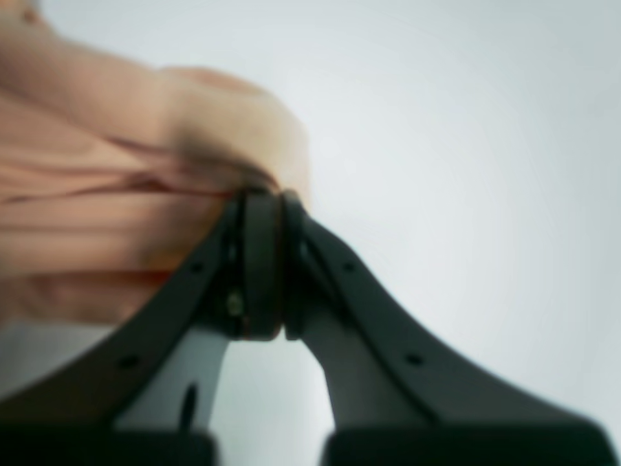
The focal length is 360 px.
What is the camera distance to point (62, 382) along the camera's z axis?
49 mm

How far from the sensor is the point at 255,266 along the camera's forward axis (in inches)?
3.70

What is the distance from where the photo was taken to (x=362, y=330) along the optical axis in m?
0.066

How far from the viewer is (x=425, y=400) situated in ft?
0.171

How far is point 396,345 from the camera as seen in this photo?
0.206ft

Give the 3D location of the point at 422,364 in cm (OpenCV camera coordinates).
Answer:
(1.8, 2.1, 5.9)

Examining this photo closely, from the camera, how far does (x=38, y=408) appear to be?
0.045 m

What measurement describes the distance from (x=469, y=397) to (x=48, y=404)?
0.195 feet

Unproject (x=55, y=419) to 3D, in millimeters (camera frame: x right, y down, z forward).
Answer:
(-34, 25, 43)

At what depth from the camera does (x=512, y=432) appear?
1.63 inches

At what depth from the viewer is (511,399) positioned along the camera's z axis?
5.4 cm

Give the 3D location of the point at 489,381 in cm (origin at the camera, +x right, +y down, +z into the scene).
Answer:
(2.7, 2.3, 5.7)

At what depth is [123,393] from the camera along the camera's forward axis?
0.048 metres
